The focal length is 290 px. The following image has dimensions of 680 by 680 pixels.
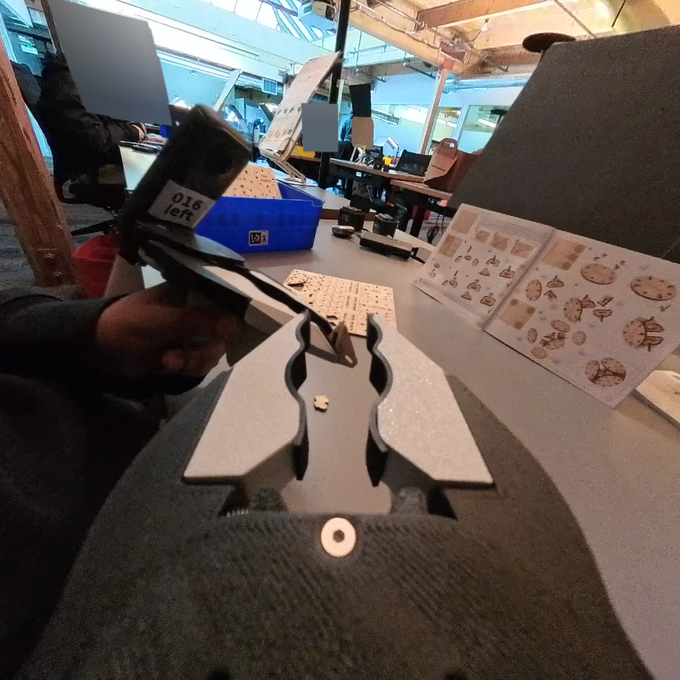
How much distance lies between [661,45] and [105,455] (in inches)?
29.79

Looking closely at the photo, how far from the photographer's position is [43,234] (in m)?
1.466

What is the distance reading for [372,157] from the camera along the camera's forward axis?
2.791 m

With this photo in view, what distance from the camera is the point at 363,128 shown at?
8.584 ft

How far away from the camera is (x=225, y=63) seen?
16.389 ft

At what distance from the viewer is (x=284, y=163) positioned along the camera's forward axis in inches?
49.81

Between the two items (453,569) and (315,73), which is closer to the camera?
(453,569)

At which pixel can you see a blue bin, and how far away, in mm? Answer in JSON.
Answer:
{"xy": [257, 220], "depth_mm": 540}

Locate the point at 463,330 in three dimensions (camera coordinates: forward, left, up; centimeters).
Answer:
(44.7, -19.3, 1.4)

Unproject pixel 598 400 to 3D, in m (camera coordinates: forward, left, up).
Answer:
(0.352, -0.319, -0.075)

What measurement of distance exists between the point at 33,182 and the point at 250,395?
2.053 metres

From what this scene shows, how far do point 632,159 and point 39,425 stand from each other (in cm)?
66.1

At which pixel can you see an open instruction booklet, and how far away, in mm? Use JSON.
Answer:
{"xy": [551, 294], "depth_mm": 395}

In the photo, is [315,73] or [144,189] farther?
[315,73]

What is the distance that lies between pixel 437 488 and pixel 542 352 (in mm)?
421

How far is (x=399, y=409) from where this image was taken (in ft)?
0.262

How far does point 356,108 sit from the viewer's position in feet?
8.448

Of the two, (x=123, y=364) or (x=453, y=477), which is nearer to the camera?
(x=453, y=477)

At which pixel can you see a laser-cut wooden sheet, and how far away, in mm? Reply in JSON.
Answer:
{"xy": [349, 294], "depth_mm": 483}

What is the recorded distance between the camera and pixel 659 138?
1.163 feet
